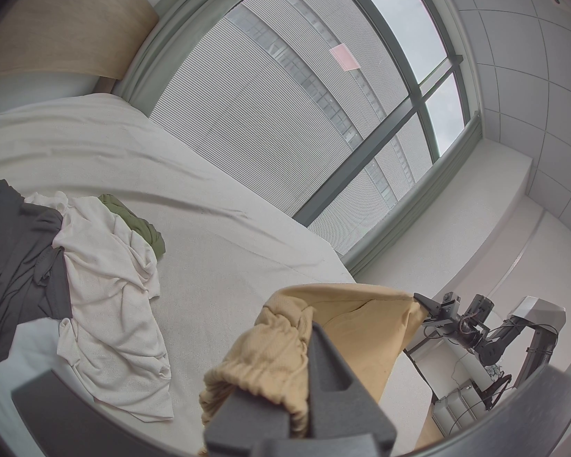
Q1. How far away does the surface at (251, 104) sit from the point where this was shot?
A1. I'd estimate 98.2 cm.

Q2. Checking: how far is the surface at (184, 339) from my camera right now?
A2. Looks like 22.8 cm.

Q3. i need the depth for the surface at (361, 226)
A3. 174.4 cm.

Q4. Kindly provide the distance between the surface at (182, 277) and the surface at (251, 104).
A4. They're about 109.9 cm apart.

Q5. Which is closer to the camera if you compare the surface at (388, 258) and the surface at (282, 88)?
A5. The surface at (282, 88) is nearer.

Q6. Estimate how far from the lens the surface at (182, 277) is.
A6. 31.4 cm or so.

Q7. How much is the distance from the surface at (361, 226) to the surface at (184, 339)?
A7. Approximately 179.2 cm.

